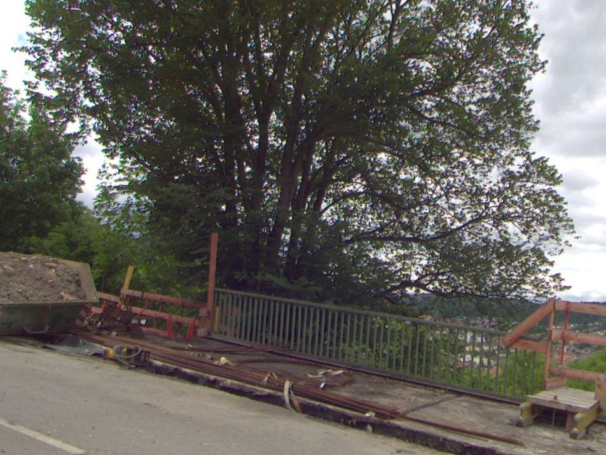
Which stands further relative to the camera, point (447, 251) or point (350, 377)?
point (447, 251)

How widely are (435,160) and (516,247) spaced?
483cm

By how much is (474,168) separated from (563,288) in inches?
175

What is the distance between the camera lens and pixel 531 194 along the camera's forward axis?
16257 mm

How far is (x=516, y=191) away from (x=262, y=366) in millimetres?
9625

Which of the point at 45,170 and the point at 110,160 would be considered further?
the point at 45,170

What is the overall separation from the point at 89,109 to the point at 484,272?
494 inches

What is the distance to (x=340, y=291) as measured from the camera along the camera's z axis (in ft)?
49.0

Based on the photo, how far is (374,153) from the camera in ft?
59.3

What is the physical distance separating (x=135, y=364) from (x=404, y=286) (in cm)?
896

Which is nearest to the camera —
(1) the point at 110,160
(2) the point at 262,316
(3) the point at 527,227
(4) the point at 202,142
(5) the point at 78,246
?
(2) the point at 262,316

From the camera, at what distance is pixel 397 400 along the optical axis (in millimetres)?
8767

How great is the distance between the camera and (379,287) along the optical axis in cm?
1463

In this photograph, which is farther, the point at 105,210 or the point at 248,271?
the point at 105,210

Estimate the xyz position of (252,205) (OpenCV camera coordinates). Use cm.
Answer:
(-115, -47, 1495)

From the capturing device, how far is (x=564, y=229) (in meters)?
14.4

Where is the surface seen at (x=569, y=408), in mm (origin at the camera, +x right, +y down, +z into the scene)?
(3486, 2271, 7784)

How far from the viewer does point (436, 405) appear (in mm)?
8809

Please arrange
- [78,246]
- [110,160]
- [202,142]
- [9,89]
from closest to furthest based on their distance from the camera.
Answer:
[202,142] → [110,160] → [78,246] → [9,89]

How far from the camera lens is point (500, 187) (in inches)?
650

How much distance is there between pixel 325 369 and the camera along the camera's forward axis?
10.9 m

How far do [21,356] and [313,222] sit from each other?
20.8ft

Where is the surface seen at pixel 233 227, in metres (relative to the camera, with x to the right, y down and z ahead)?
(-1.55, 0.02, 14.46)
